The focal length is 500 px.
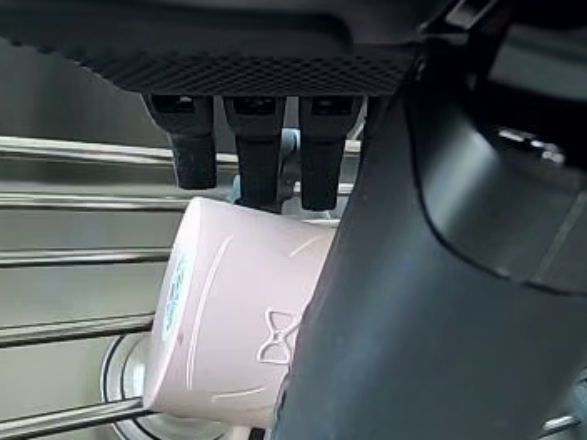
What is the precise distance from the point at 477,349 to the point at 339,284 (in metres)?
0.024

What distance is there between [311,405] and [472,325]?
3.8 cm

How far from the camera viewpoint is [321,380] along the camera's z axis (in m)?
0.094

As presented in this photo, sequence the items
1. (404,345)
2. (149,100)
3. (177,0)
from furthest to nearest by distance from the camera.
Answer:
(149,100) → (404,345) → (177,0)

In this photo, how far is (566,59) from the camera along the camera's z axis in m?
0.063

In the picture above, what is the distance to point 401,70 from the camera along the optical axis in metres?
0.076

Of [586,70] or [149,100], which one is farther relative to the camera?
[149,100]

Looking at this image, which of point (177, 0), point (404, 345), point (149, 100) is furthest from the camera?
point (149, 100)

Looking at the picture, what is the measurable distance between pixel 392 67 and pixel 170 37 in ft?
0.108

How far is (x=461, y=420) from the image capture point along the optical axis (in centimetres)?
8.3

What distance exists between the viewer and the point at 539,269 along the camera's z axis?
0.212 feet

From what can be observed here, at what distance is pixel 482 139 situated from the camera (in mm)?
60

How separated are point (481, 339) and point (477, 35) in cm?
4.2

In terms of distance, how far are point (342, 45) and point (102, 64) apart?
0.126 feet

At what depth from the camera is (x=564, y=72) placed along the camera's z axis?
0.064 m

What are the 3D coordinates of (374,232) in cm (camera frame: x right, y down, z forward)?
(1.2, 0.2, 7.7)

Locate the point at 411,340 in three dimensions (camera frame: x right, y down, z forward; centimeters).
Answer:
(1.8, 1.8, 7.9)

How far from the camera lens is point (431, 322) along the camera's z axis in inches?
2.97

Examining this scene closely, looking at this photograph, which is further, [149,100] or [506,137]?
[149,100]

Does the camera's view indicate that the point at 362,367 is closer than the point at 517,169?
No

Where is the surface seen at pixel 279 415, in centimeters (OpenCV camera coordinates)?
(-0.3, 4.2, 11.2)

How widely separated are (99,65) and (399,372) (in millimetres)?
68

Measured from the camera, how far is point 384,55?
0.075 m
